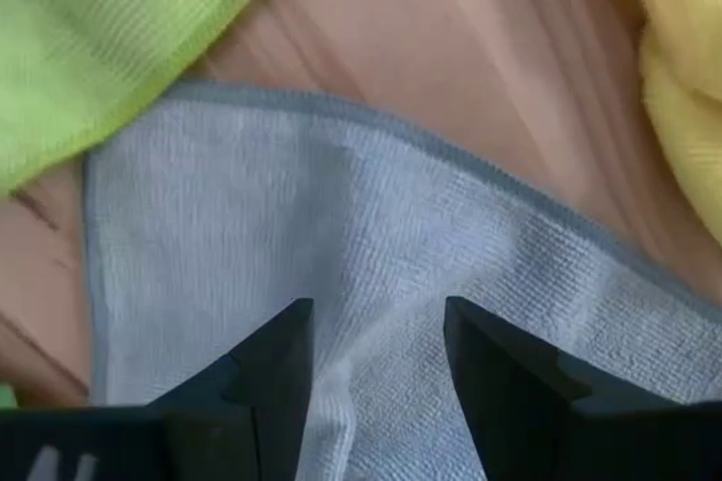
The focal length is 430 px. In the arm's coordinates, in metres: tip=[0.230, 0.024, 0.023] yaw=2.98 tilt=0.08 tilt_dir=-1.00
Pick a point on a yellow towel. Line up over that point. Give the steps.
Yellow towel: pixel (702, 44)
Going straight down, the gripper lands at: (381, 282)
Error right in the picture ≈ 0.081 m
Error up in the picture ≈ 0.066 m
Picture right, in the arm's axes = (cos(yaw), sin(yaw)) = (cos(2.98), sin(2.98)) = (-0.987, 0.161)
Picture up, in the arm's axes = (-sin(yaw), cos(yaw)) = (-0.161, -0.987)
Move = error right × picture right + error up × picture up = 0.081 × (-0.987, 0.161) + 0.066 × (-0.161, -0.987) = (-0.091, -0.052) m
Goal = tip + move = (0.230, 0.024) + (-0.091, -0.052) = (0.139, -0.028) m
Length of the move = √((-0.091)² + (-0.052)²) = 0.105 m
Lined up before the move (within 0.02 m)? 0.105 ≥ 0.02, so no
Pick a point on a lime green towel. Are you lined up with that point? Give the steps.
Lime green towel: pixel (36, 72)
Going straight down, the gripper lands at: (381, 282)
Error right in the picture ≈ -0.097 m
Error up in the picture ≈ 0.059 m
Picture right, in the arm's axes = (cos(yaw), sin(yaw)) = (cos(2.98), sin(2.98)) = (-0.987, 0.161)
Picture up, in the arm's axes = (-sin(yaw), cos(yaw)) = (-0.161, -0.987)
Move = error right × picture right + error up × picture up = -0.097 × (-0.987, 0.161) + 0.059 × (-0.161, -0.987) = (0.086, -0.074) m
Goal = tip + move = (0.230, 0.024) + (0.086, -0.074) = (0.316, -0.050) m
Length of the move = √(0.086² + (-0.074)²) = 0.113 m
Lined up (within 0.02 m)? 0.113 ≥ 0.02, so no
